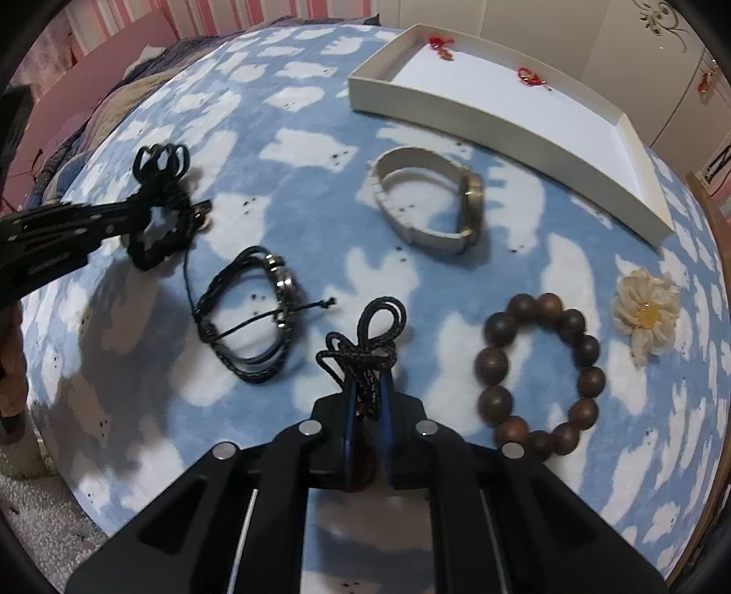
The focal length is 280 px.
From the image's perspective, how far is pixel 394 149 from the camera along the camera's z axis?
0.15 meters

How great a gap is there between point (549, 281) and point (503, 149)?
0.360 feet

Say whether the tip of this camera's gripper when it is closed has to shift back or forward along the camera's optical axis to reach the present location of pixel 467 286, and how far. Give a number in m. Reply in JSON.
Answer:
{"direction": "forward", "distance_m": 0.019}

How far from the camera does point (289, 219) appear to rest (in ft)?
0.54

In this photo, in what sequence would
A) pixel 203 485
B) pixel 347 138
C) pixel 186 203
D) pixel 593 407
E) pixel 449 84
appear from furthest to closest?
1. pixel 449 84
2. pixel 347 138
3. pixel 186 203
4. pixel 593 407
5. pixel 203 485

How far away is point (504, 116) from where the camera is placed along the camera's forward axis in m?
0.20

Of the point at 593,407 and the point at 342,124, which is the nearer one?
the point at 593,407

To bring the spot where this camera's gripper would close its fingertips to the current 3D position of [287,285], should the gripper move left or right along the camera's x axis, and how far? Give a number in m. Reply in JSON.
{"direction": "left", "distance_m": 0.040}

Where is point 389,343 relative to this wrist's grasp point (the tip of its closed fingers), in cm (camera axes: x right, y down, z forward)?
(1.0, -1.6, 0.1)

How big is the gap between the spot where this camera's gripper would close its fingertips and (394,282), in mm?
52

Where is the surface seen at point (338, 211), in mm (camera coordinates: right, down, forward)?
(-17, -54, 165)

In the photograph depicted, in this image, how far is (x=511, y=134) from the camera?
0.528 ft

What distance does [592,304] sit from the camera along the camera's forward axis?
0.472 ft

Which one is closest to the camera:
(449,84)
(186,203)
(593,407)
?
(593,407)

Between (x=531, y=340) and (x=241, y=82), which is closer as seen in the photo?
(x=531, y=340)

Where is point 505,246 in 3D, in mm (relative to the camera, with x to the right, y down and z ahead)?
(86, -33, 157)

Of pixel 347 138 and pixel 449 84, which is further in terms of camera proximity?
pixel 449 84

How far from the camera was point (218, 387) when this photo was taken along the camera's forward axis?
0.428 ft

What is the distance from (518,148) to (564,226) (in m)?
0.07

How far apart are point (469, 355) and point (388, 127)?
0.18m

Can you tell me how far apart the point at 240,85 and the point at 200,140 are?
0.345ft

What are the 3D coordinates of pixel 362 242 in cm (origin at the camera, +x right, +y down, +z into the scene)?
(-0.2, -3.3, 15.8)

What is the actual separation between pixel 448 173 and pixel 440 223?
0.03 m

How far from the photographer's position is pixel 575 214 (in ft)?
0.55

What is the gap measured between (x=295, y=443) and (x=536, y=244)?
175mm

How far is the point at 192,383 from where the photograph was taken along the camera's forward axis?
0.429 feet

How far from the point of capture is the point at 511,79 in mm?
236
